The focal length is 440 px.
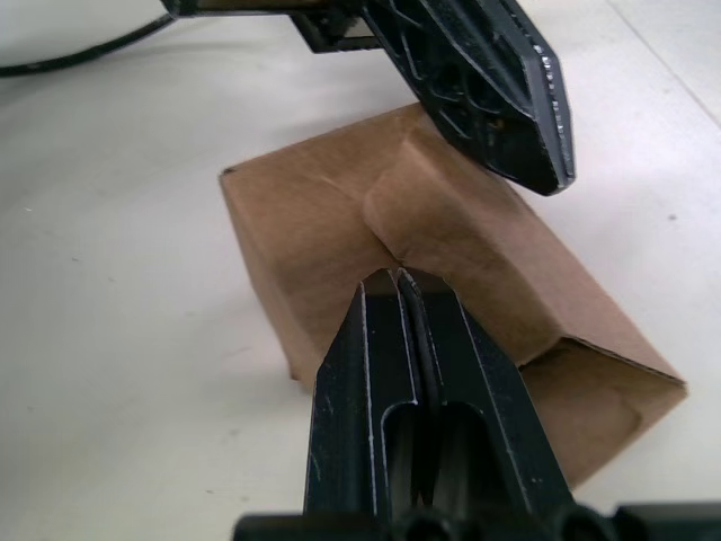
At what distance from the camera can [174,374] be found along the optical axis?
0.134 metres

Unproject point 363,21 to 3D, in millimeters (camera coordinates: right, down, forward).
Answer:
(0, -70, 125)

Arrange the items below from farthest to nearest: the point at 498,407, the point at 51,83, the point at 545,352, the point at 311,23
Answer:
the point at 51,83
the point at 311,23
the point at 545,352
the point at 498,407

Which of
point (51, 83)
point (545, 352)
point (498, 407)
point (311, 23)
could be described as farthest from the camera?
point (51, 83)

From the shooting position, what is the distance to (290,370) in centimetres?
13.6

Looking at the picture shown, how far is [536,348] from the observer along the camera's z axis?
9.0 cm

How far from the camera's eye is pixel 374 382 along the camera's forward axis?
0.063 meters

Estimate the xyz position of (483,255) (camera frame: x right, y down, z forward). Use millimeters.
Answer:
(27, -3, 98)

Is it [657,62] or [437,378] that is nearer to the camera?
[437,378]

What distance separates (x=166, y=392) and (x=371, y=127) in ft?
0.321

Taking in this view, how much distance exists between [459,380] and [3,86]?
22.0cm

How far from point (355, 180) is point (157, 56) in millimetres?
139

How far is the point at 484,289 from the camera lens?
97mm

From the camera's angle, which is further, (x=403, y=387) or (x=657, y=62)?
(x=657, y=62)

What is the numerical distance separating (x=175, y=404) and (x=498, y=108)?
0.396ft

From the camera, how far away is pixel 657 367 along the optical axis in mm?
95

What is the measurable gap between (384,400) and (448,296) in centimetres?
2.6

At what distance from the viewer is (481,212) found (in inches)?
4.10

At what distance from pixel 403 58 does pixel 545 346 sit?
8.2 cm

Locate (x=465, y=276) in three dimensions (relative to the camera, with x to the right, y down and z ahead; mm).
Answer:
(23, 2, 100)

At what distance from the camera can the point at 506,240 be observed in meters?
0.100

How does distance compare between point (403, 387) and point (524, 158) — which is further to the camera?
point (524, 158)

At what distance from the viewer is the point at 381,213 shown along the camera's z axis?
0.111 metres
